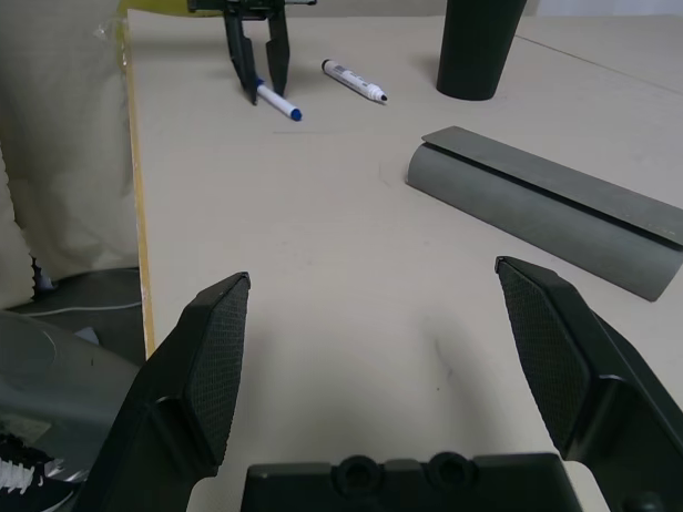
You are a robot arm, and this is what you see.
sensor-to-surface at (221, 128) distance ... 32.8 centimetres
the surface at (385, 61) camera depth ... 50.7 centimetres
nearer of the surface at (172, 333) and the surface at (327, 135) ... the surface at (172, 333)
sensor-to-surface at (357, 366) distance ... 17.2 centimetres
